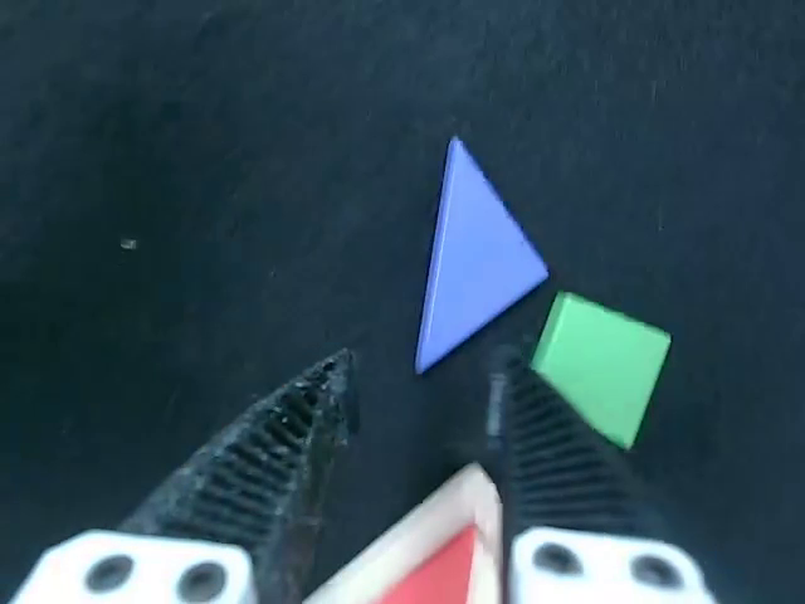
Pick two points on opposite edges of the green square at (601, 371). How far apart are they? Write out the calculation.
Physical size ≈ 4.0 cm
Endpoints: (538, 346), (652, 392)
Size in pixels = √((652 - 538)² + (392 - 346)²) = 123 px
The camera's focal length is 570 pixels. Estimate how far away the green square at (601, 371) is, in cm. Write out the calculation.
Depth = focal length × physical size / size in pixels = 570 × 4.0 / 123 = 18.5 cm
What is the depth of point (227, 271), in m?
0.169
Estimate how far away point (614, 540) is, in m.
0.077
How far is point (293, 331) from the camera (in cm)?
17.2
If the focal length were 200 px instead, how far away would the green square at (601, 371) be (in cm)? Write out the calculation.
Depth = focal length × physical size / size in pixels = 200 × 4.0 / 123 = 6.5 cm
